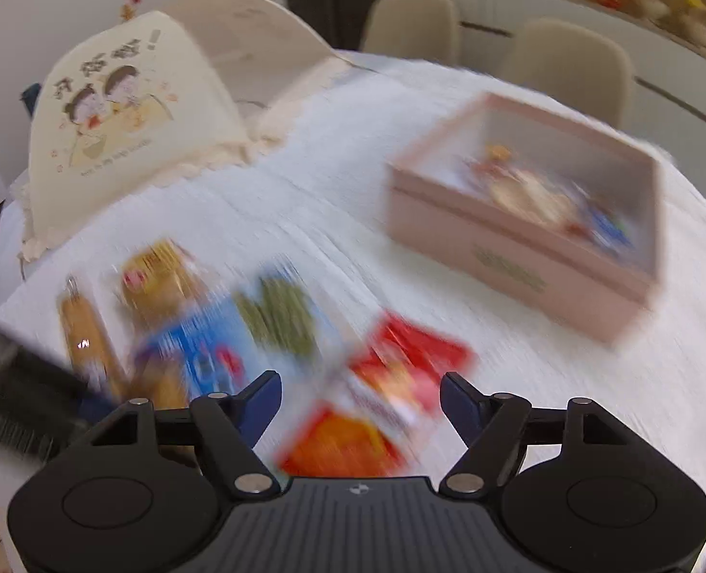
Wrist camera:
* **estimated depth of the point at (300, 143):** 40.9 cm.
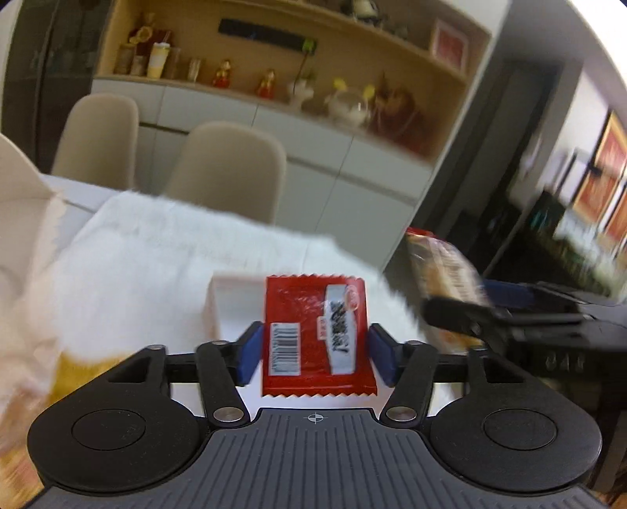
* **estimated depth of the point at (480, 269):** 205.1 cm.
